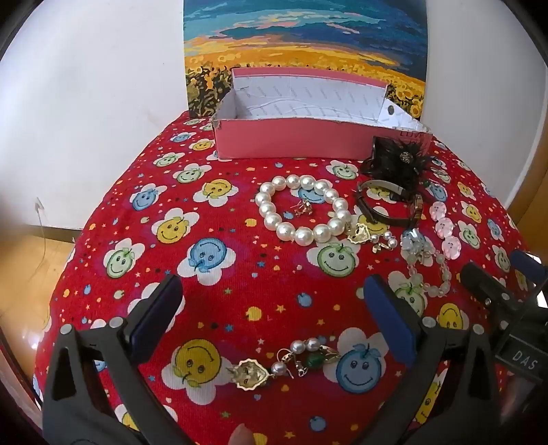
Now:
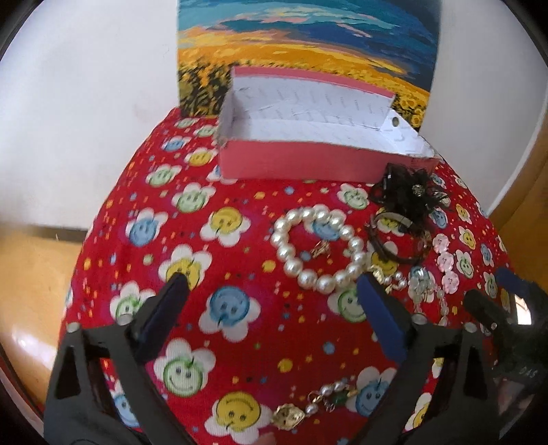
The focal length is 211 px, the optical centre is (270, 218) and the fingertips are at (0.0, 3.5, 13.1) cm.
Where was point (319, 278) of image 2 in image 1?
[297, 230]
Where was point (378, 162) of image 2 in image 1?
[365, 137]
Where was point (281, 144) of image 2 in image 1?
[270, 122]
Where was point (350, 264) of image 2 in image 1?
[332, 220]
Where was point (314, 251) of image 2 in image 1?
[297, 211]
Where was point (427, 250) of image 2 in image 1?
[420, 212]
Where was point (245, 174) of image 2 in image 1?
[239, 153]
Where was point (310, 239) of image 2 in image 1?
[294, 202]
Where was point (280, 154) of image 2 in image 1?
[270, 131]
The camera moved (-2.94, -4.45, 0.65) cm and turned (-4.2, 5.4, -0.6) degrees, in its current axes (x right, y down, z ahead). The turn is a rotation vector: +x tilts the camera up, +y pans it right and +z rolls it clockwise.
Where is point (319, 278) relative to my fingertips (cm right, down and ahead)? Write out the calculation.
In image 1: (297, 230)
Lens distortion: small
Corrected for the turn = (297, 230) rotated by (4.2, -5.4, 0.6) degrees = (277, 215)
Shift in y = 215 - 278 = -63 px
Pixels from centre = 215 - 218 = -3 px
Depth = (focal length * move down - pixels from centre * move ahead) / shift = (211 * (-4.45) - (-3) * 0.65) / (-63) = (-938.95 - (-1.95)) / (-63) = -937 / (-63) = 14.9 cm
Right of the camera: about 3.6 cm
Down from the camera: about 4.4 cm
From the fingertips = (right, down, depth) - fingertips = (3.6, 4.4, 14.9) - (0.0, 3.5, 13.1) = (3.6, 0.9, 1.8) cm
Between the fingers? maybe
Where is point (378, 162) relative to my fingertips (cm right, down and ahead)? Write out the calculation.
In image 1: (365, 137)
Lens distortion: too large to triangulate
Estimated depth: about 20.0 cm
Right of the camera: about 11.6 cm
Down from the camera: about -6.0 cm
From the fingertips = (right, down, depth) - fingertips = (11.6, -6.0, 20.0) - (0.0, 3.5, 13.1) = (11.6, -9.5, 6.9) cm
Between the fingers? no
